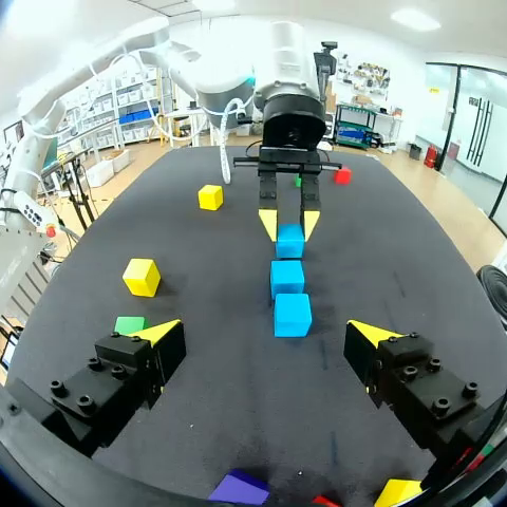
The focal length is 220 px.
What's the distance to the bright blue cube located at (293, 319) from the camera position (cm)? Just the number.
18.0
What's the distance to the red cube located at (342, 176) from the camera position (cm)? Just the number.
45.1
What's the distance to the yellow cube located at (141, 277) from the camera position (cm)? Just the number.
19.9
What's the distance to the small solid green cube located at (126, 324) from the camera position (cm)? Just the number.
15.5
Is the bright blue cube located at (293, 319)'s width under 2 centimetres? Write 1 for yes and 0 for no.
0
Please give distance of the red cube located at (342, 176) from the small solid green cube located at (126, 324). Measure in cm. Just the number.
46.1
